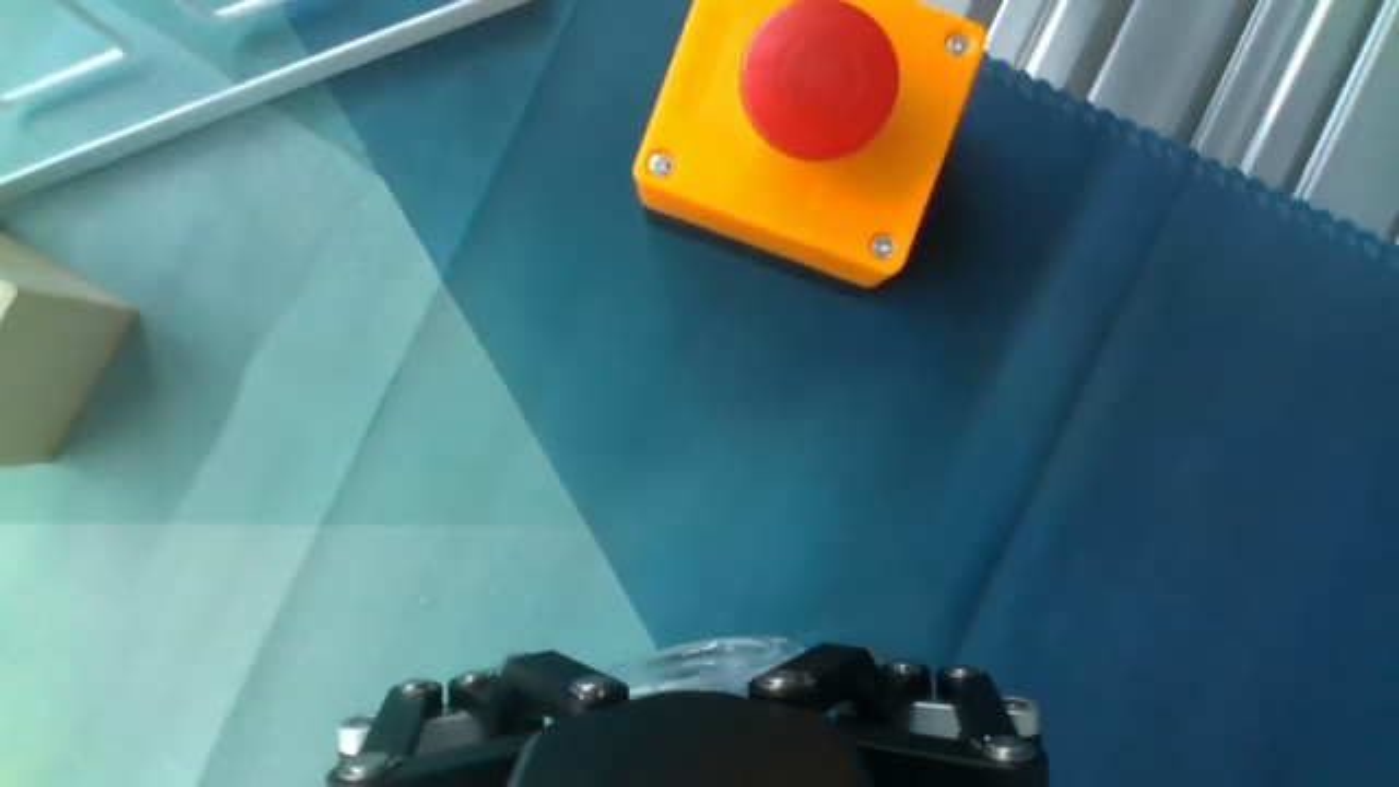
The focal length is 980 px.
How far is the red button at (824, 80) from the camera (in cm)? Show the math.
True size ≈ 3.8 cm
Edges: (742, 80), (897, 80)
Size in pixels = 897 - 742 = 155 px
Distance = focal length · true size / size in pixels = 980 · 3.8 / 155 = 24.0 cm
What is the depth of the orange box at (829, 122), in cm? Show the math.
True size ≈ 7.7 cm
Edges: (673, 65), (942, 163)
Size in pixels = √((942 - 673)² + (163 - 65)²) = 286 px
Distance = focal length · true size / size in pixels = 980 · 7.7 / 286 = 26.4 cm
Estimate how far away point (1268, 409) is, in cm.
32.8
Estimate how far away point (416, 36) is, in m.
0.32
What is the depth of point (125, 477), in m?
0.32
